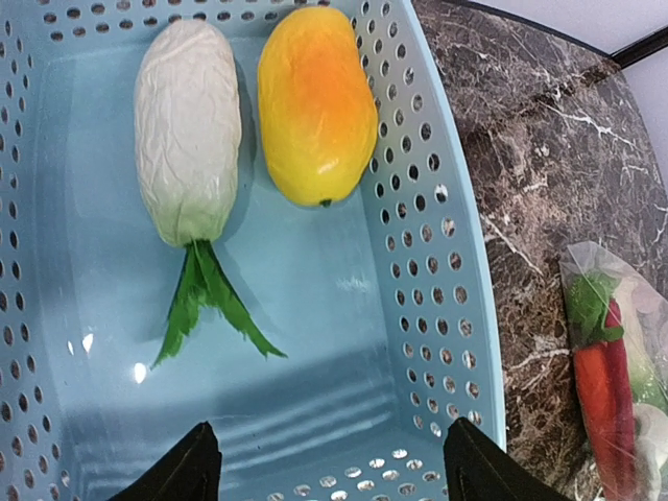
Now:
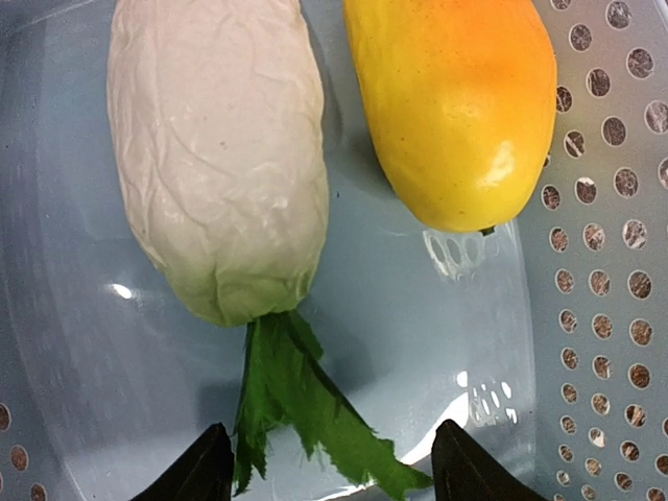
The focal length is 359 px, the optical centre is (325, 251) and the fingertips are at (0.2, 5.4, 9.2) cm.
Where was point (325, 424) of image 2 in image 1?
[224, 302]
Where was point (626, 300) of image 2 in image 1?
[425, 259]
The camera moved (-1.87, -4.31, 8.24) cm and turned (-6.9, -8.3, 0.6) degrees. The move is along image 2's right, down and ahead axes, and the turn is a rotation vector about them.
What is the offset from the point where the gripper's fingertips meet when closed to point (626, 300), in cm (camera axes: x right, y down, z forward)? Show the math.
In image 1: (425, 259)
Lens distortion: too large to triangulate
Depth ≈ 8.1 cm
Right of the camera ≈ 9.1 cm
Down from the camera ≈ 1.5 cm
From the fingertips = (right, down, depth) - fingertips = (9.1, 1.5, 8.1) - (0.2, 5.4, 9.2) = (8.9, -3.9, -1.1) cm
Would the fingertips close on that exact spot? no
